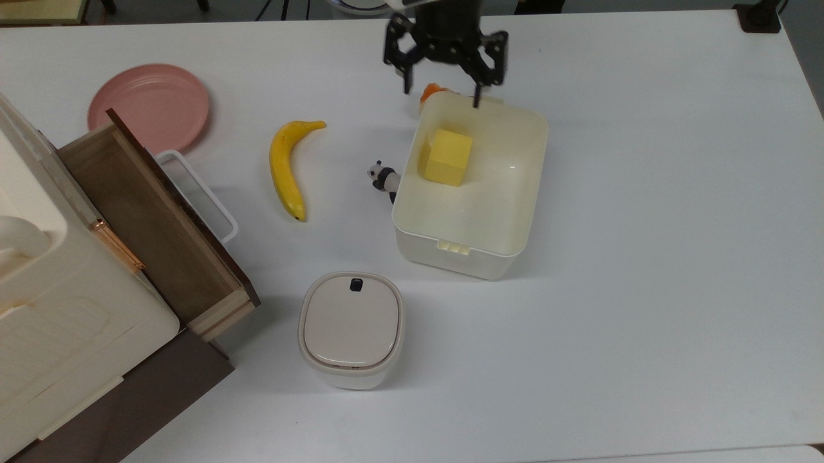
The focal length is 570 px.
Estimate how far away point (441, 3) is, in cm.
59.7
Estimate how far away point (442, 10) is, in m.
0.60
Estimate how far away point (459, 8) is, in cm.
60.2
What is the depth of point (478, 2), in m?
0.62
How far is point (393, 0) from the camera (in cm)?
56.1
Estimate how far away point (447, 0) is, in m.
0.60
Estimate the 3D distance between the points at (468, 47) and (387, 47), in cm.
10.2
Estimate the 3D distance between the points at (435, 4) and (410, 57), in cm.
9.8
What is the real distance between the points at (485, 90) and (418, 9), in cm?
13.9
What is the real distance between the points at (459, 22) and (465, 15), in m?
0.009
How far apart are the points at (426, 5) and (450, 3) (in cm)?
2.8
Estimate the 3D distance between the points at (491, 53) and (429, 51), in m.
0.07
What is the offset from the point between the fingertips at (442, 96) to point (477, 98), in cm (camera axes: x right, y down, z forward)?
4.2, 1.0, -2.7
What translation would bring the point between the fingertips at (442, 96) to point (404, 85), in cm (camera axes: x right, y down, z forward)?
-4.9, -1.1, -0.9
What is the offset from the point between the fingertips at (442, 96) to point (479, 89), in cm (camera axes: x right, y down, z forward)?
4.3, 0.1, -4.0
